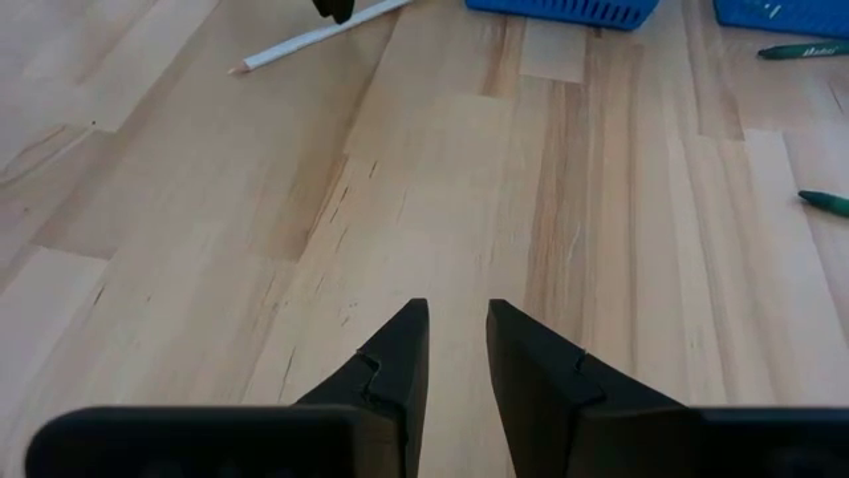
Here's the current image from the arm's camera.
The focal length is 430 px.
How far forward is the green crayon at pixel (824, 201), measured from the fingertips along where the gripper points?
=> 12.4 cm
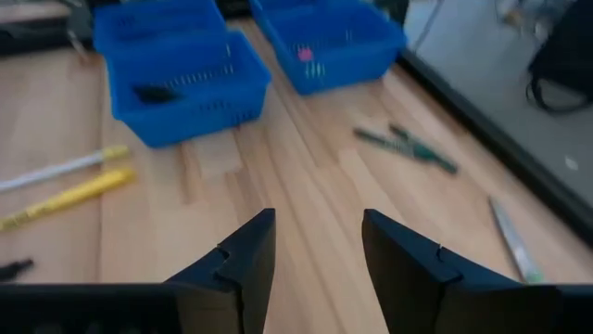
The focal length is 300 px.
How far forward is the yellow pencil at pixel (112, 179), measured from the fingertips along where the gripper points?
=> 16.7 cm
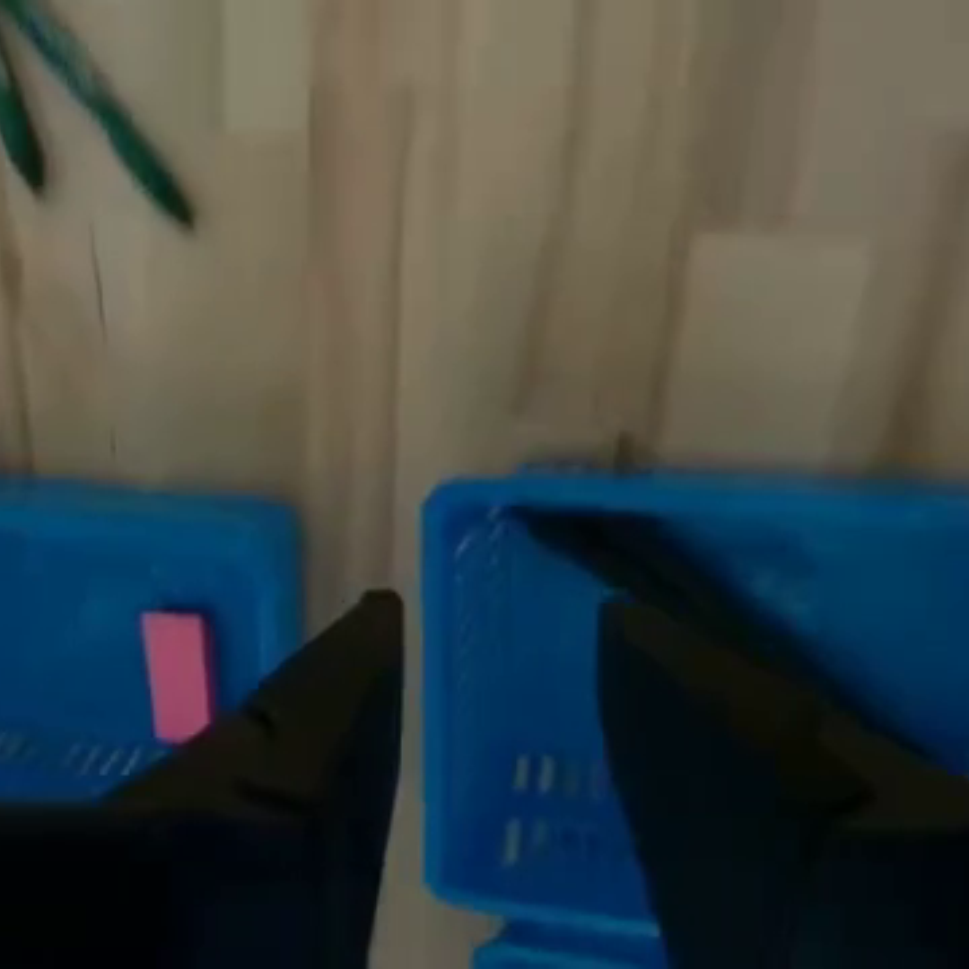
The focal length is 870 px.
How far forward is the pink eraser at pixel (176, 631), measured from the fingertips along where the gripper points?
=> 13.8 cm
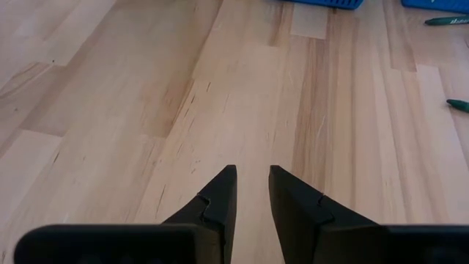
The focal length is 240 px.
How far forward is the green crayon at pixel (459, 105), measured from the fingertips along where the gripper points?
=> 12.4 cm
